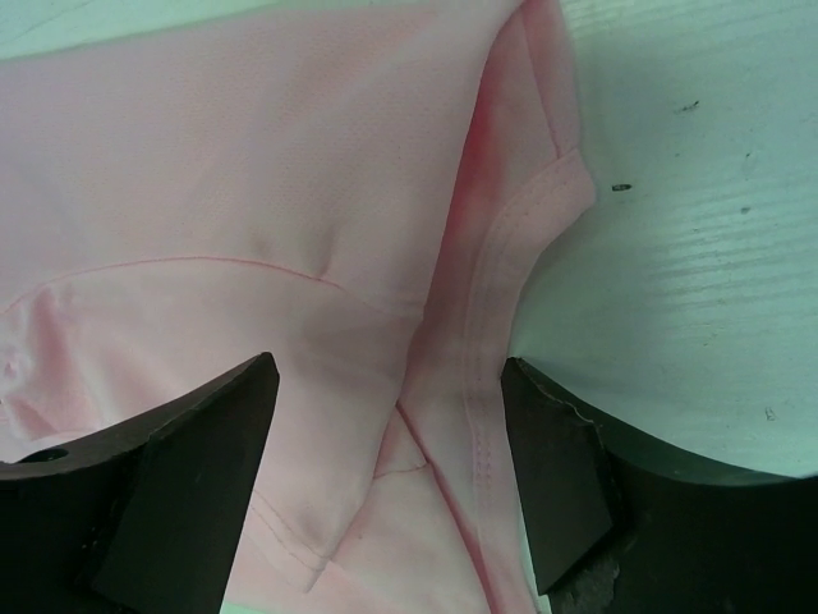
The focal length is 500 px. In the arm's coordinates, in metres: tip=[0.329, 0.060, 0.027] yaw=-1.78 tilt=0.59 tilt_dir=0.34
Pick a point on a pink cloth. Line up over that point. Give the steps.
Pink cloth: pixel (334, 191)
Spot straight below the gripper: (395, 361)
Gap right in the picture: about -0.017 m
Gap up in the picture: about 0.052 m
Picture right, in the arm's axes = (cos(yaw), sin(yaw)) = (cos(-1.78), sin(-1.78)) = (-0.208, -0.978)
Picture up, in the arm's axes = (-sin(yaw), cos(yaw)) = (0.978, -0.208)
Move = gap right * picture right + gap up * picture up = -0.017 * (-0.208, -0.978) + 0.052 * (0.978, -0.208) = (0.054, 0.006) m
Goal = tip + move = (0.329, 0.060) + (0.054, 0.006) = (0.383, 0.066) m
Distance to move = sqrt(0.054^2 + 0.006^2) = 0.054 m
Lined up before moving (within 0.02 m)? 0.054 >= 0.02, so no
